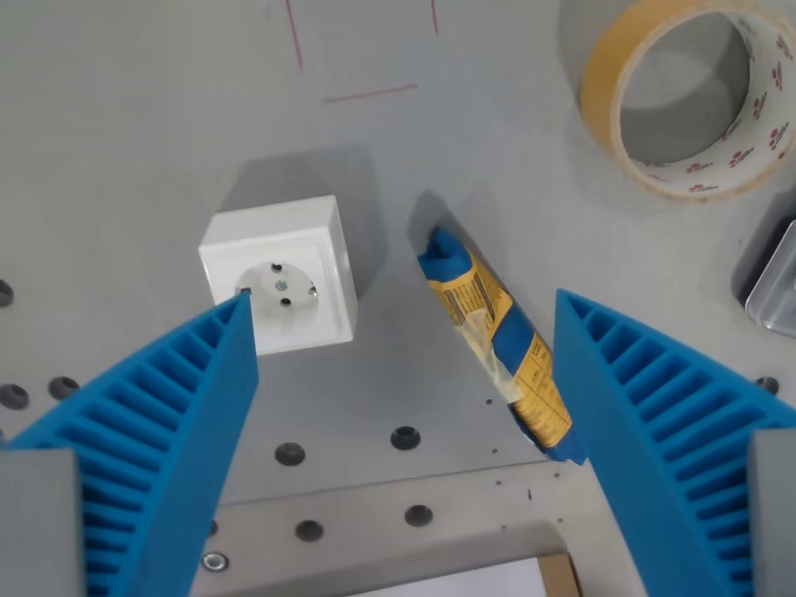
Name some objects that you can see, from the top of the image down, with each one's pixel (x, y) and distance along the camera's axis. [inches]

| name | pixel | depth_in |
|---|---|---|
| masking tape roll | [756, 143] | 13.6 |
| white power socket | [291, 256] | 13.5 |
| yellow blue snack wrapper | [518, 360] | 15.5 |

